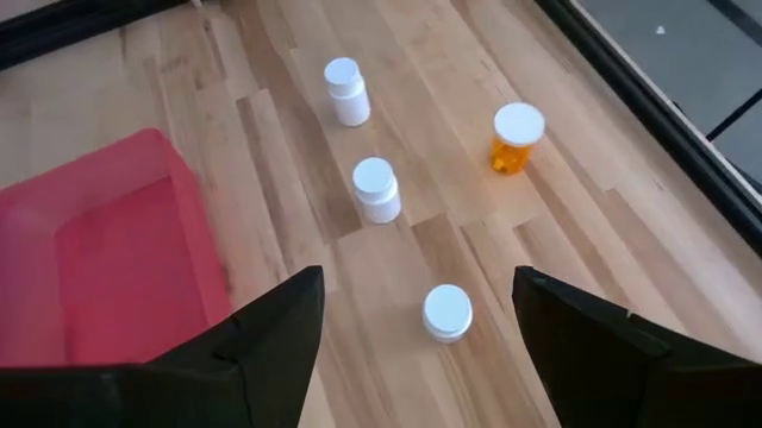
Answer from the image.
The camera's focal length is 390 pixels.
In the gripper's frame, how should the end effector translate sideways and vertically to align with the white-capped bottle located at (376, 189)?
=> left: 2.1cm, down: 4.3cm
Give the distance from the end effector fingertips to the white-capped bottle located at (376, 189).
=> 23.2cm
